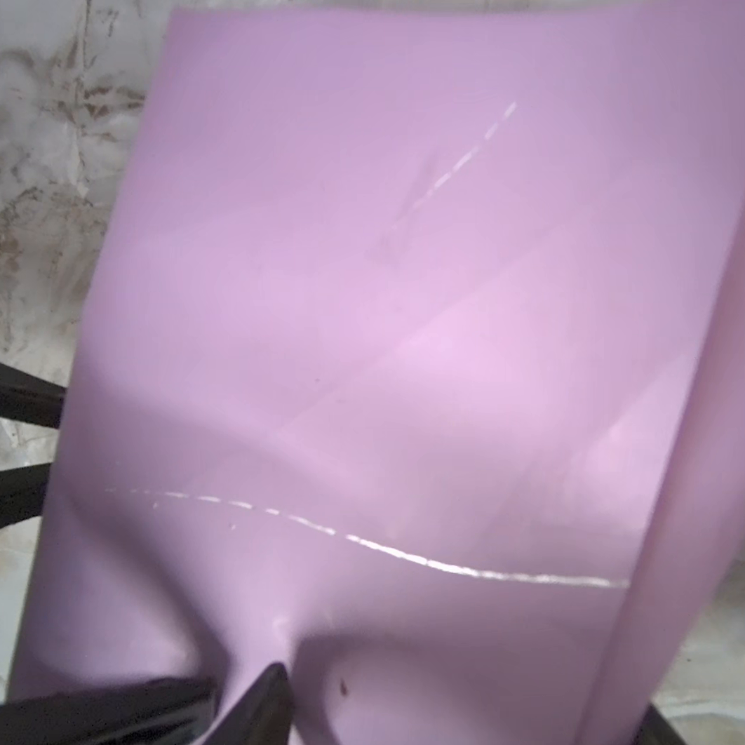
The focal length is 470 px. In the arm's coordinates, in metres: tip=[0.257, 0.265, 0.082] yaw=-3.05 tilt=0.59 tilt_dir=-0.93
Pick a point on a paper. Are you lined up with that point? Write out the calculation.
Paper: at (431, 215)
Going straight down, the gripper lands at: (437, 686)
Gap right in the image: about 0.008 m
Gap up in the image: about 0.079 m
Image right, in the arm's axes = (cos(yaw), sin(yaw)) = (cos(-3.05), sin(-3.05)) = (-0.996, -0.091)
Image up, in the arm's axes = (-sin(yaw), cos(yaw)) = (0.091, -0.996)
Move = gap right * image right + gap up * image up = 0.008 * (-0.996, -0.091) + 0.079 * (0.091, -0.996) = (-0.001, -0.079) m
Goal = tip + move = (0.257, 0.265) + (-0.001, -0.079) = (0.256, 0.186) m
Distance to move = sqrt((-0.001)^2 + (-0.079)^2) = 0.079 m
Lined up (within 0.02 m)? 0.079 >= 0.02, so no
